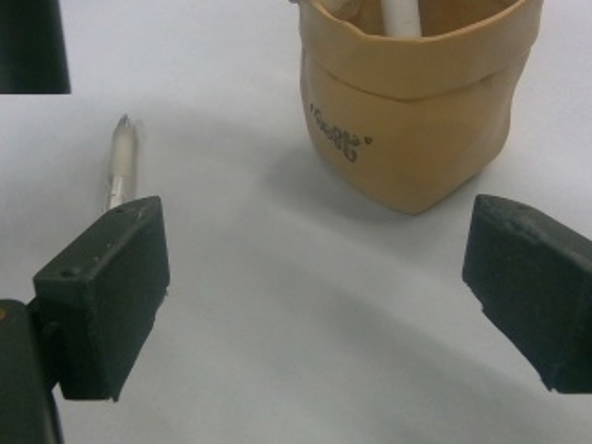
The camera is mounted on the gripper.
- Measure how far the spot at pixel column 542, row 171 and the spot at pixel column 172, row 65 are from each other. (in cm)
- 22.6 centimetres
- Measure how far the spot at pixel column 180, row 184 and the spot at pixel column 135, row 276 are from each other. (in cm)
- 12.5 centimetres
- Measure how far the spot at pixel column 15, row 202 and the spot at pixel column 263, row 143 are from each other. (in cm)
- 13.8 centimetres
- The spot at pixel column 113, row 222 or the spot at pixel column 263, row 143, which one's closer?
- the spot at pixel column 113, row 222
